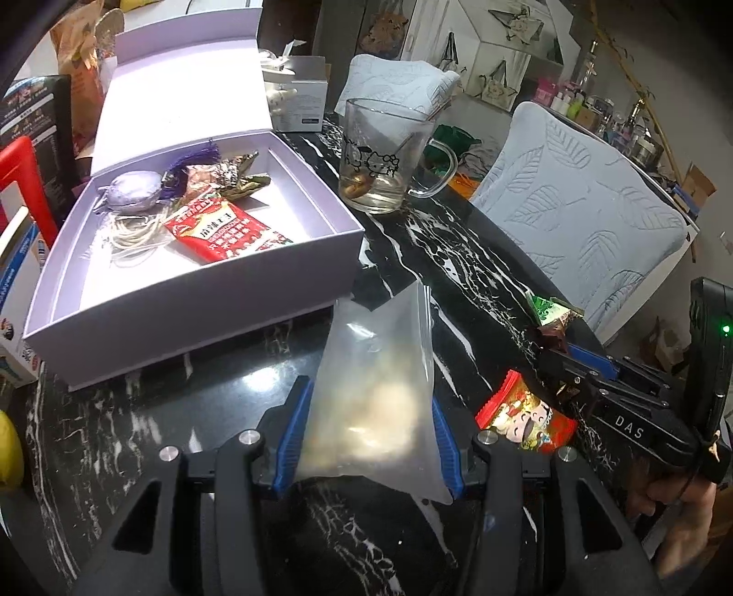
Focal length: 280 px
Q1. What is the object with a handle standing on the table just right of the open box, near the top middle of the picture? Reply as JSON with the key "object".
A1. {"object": "clear glass mug"}

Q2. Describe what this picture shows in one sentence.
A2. A gripper with blue pads holds a translucent pouch over a black marbled table with an open lilac box of small packets, a glass mug and some wrapped snacks, while a hand and another gripper appear at the right.

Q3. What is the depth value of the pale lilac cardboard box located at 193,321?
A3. 13.5 centimetres

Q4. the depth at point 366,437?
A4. 8.6 centimetres

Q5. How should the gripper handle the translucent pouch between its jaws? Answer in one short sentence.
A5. Hold it with a gentle, steady grip so the thin plastic doesn't tear and the contents aren't crushed.

